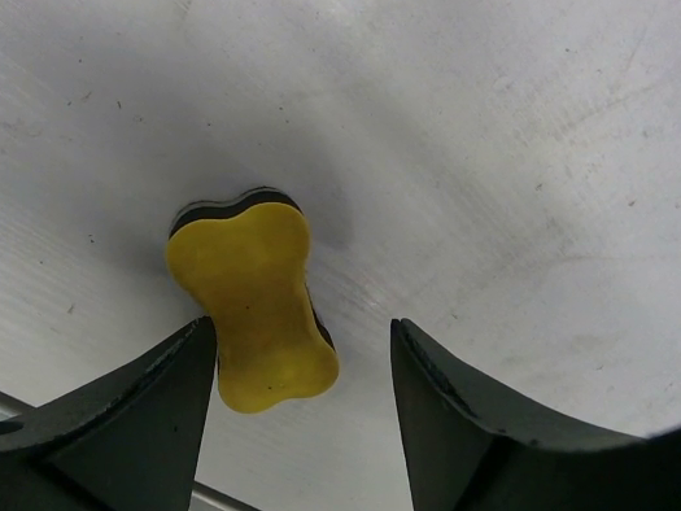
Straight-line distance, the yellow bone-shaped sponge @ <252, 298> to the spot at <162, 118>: 5.6 cm.
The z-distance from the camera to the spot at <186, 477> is 11.7 cm.
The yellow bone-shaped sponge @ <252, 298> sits 15.0 cm from the camera.
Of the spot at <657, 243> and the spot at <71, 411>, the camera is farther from the spot at <657, 243>.
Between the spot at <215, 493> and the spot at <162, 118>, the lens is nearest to the spot at <162, 118>.
